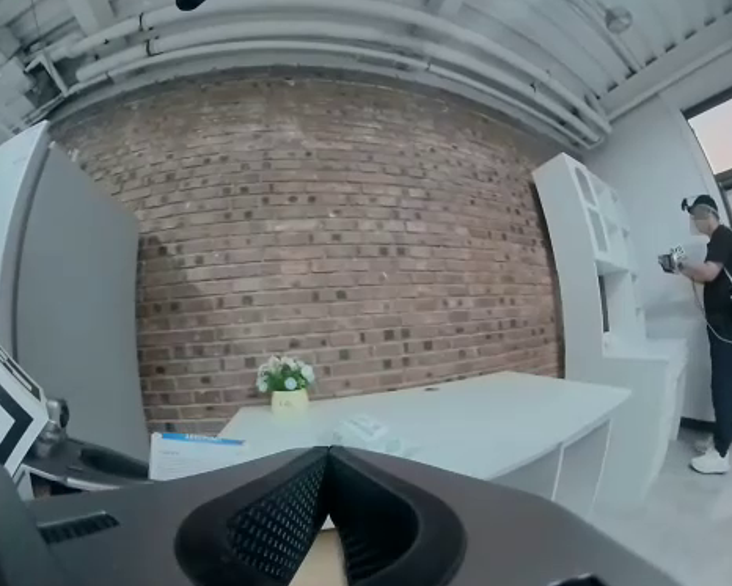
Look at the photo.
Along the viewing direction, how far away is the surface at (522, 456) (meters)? 0.341 m
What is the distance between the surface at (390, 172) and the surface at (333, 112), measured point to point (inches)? 16.8 in
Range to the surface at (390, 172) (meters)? 1.078 m
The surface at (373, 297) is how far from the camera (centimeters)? 94.5 cm
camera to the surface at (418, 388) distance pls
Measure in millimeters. 899 mm
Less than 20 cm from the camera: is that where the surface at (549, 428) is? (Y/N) N
